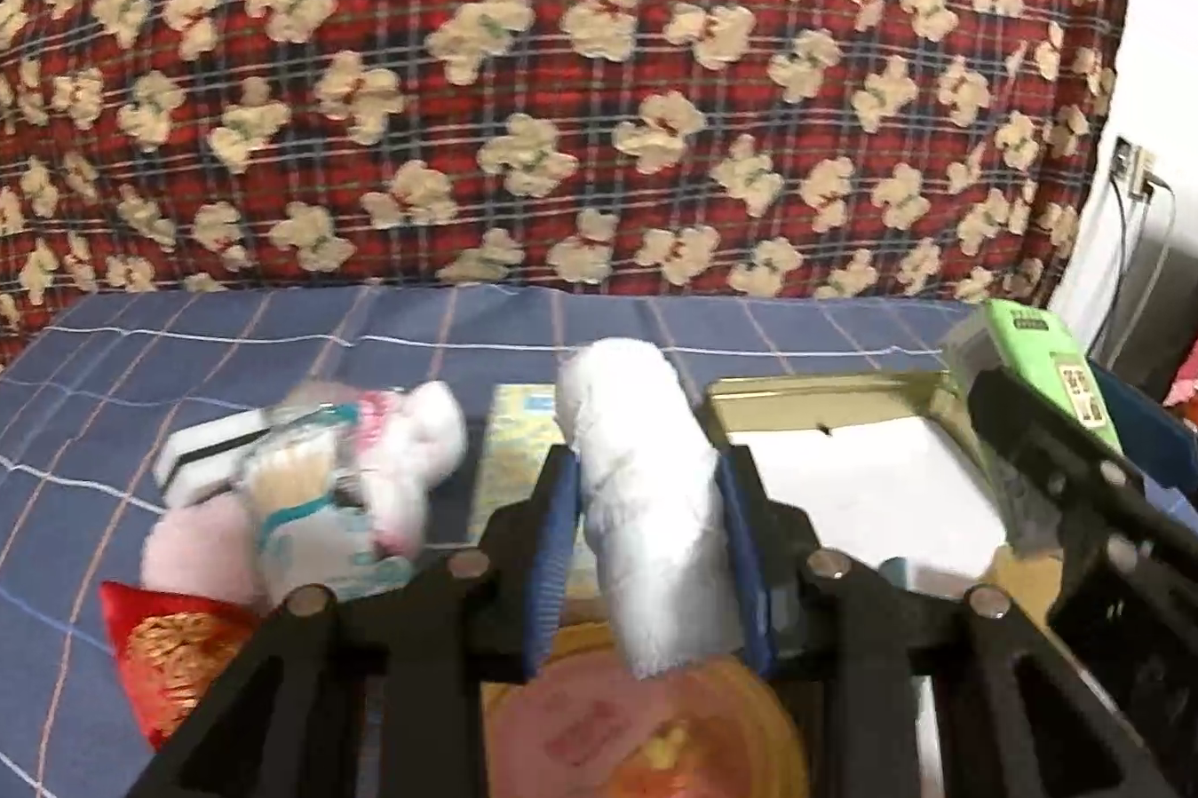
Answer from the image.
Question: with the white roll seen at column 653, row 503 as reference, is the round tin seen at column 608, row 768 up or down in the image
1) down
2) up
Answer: 1)

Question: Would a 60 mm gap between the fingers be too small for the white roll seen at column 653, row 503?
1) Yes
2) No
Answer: 2)

